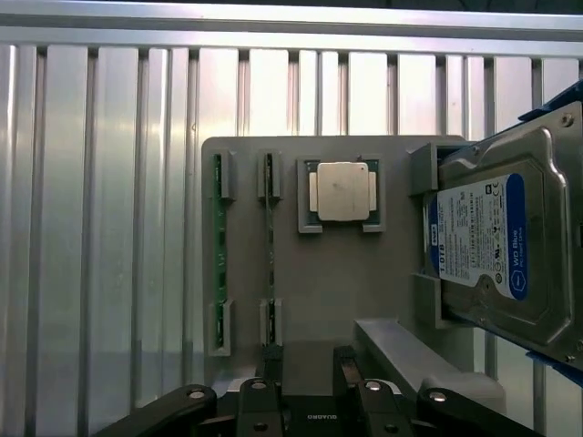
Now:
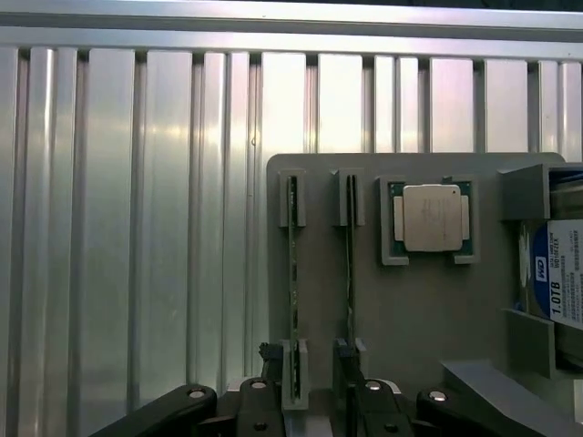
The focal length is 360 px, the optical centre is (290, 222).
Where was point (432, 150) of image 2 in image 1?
[349, 134]
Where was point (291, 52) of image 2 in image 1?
[225, 47]
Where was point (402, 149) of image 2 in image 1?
[323, 133]
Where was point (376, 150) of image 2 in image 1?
[299, 134]
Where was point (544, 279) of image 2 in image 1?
[435, 243]
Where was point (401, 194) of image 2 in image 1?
[315, 170]
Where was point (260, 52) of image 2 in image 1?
[198, 48]
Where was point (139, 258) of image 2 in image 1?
[91, 228]
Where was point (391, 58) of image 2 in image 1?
[314, 53]
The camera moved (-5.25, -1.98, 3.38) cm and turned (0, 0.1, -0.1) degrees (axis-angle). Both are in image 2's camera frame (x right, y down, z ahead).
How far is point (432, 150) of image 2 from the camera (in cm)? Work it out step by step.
In image 1: (349, 134)
Lens distortion: small
Corrected for the turn = (349, 134) rotated by (0, -0.1, 0.1) degrees = (349, 134)
Parallax in x = 349 − 432 = -83 px
Pixels from centre = 349 − 290 = 59 px
Depth = (focal length × move right − pixels from centre × move ahead) / parallax = (360 × (-5.25) − 59 × 3.38) / (-83) = (-1890 − 199.42) / (-83) = -2089.42 / (-83) = 25.2 cm
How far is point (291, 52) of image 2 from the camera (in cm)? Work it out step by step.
In image 1: (225, 47)
Lens distortion: small
Corrected for the turn = (225, 47) rotated by (0, -0.1, 0.1) degrees = (225, 47)
Parallax in x = 225 − 291 = -66 px
Pixels from centre = 225 − 290 = -65 px
Depth = (focal length × move right − pixels from centre × move ahead) / parallax = (360 × (-5.25) − (-65) × 3.38) / (-66) = (-1890 − (-219.7)) / (-66) = -1670.3 / (-66) = 25.3 cm
